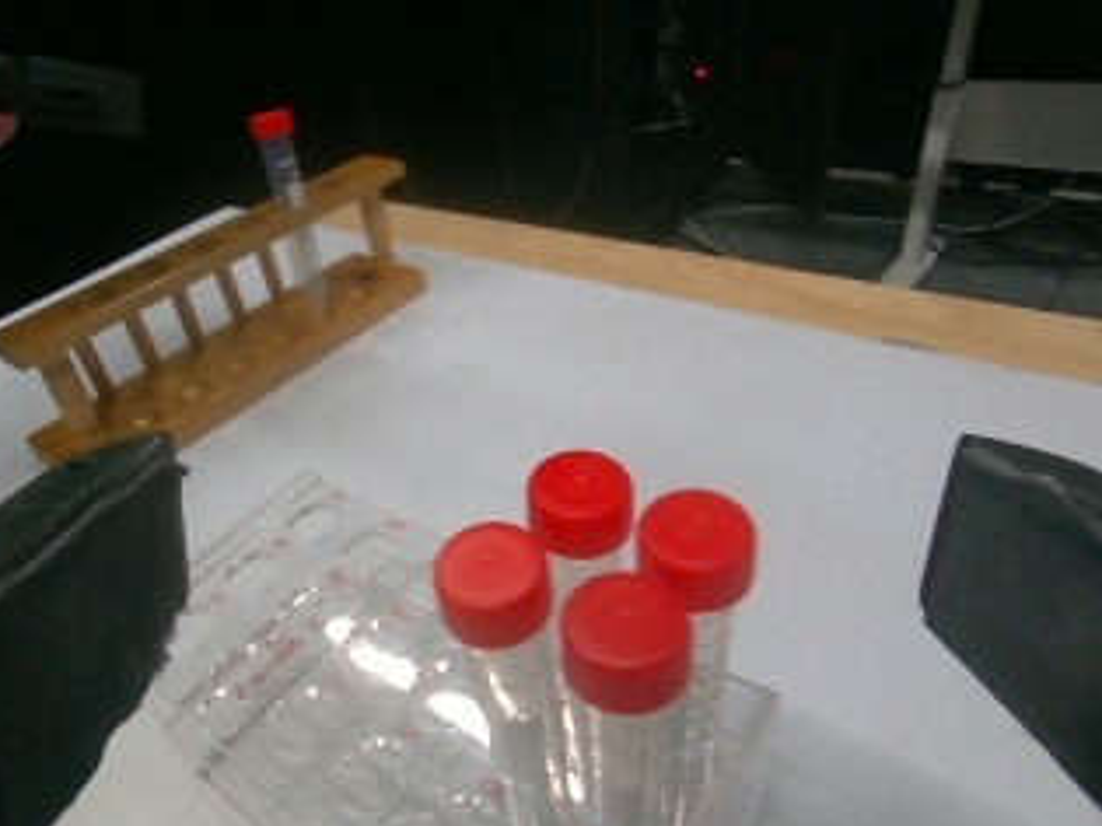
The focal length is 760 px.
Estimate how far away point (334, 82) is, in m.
1.730
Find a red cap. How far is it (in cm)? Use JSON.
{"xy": [627, 628], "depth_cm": 11.9}
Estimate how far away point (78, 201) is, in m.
1.169
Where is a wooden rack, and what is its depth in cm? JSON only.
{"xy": [201, 383], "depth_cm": 41.5}
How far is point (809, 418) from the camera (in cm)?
34.7
